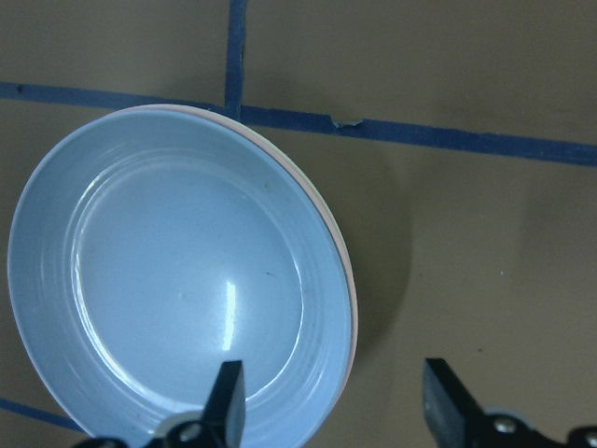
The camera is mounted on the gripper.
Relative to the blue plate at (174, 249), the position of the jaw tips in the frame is lower.
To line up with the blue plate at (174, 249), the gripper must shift left.
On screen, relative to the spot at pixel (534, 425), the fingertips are higher.
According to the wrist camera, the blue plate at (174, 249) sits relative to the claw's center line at 1.2 in up.
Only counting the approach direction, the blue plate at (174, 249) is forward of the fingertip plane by 4.1 in.
